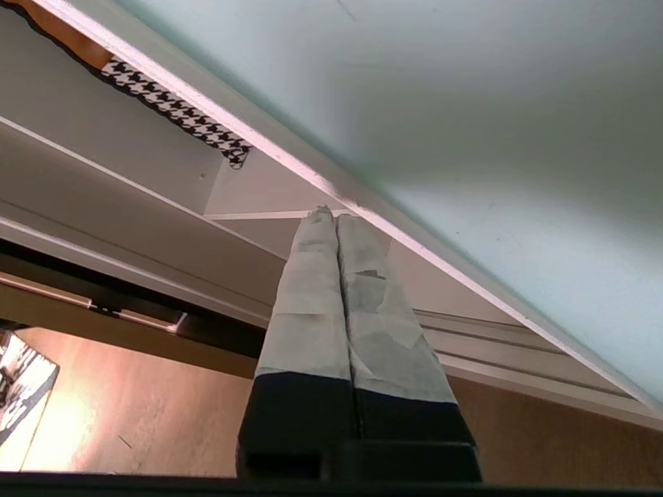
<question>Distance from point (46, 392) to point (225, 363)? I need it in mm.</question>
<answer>Approximately 2030 millimetres.</answer>
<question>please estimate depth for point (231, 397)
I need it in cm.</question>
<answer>Approximately 125.8 centimetres.</answer>
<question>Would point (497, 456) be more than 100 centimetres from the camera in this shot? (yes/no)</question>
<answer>No.</answer>
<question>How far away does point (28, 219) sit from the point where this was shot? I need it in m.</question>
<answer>Approximately 0.525 metres.</answer>
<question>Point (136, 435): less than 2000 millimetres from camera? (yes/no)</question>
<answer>Yes.</answer>
